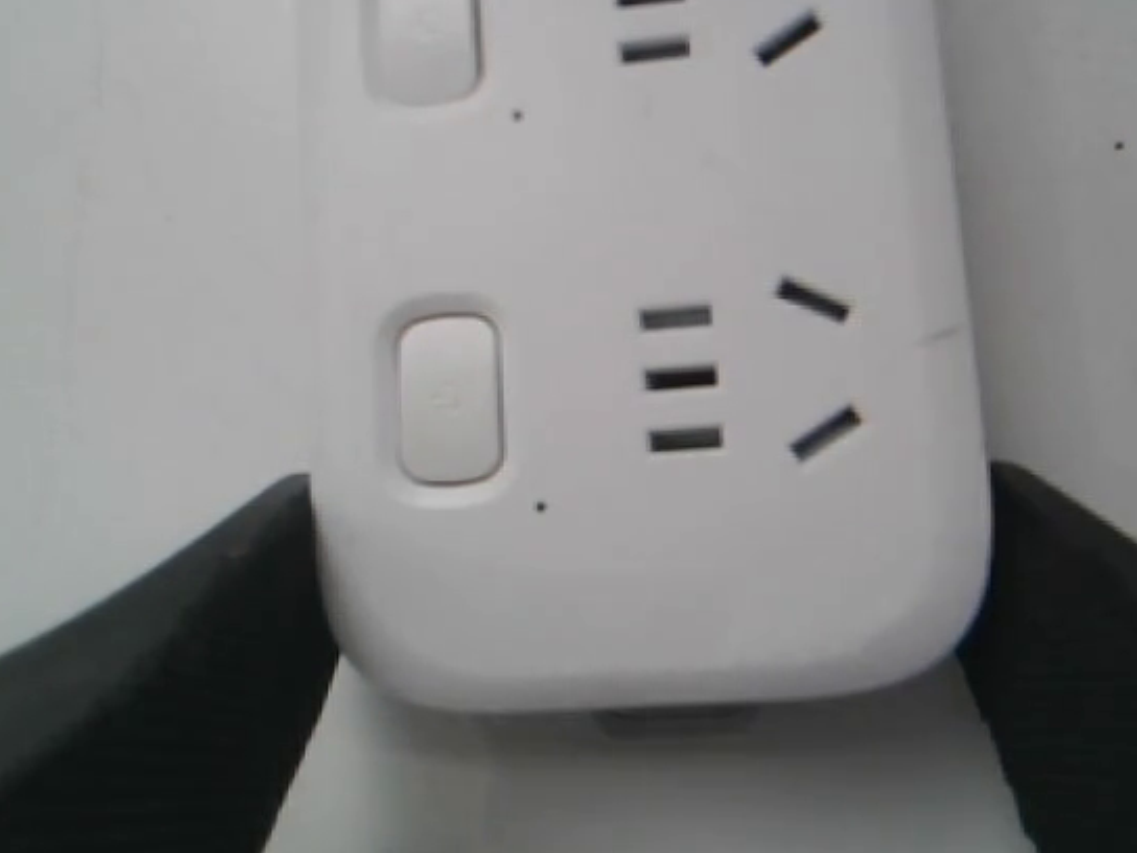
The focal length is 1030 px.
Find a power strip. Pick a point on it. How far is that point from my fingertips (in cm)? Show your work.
Where the fingertips would meet: at (656, 587), depth ≈ 12.0 cm
Power strip: at (653, 454), depth ≈ 10.1 cm
Forward = object depth - fingertip depth = 10.1 - 12.0 = -1.9 cm
Right of the fingertips ≈ -0.1 cm
Down from the fingertips ≈ -1.8 cm
Straight-line distance = √(forward² + right² + down²) = √((-1.9)² + (-0.1)² + (-1.8)²) = 2.6 cm
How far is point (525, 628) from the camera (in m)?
0.100
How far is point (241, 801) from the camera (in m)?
0.097
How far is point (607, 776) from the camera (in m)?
0.130
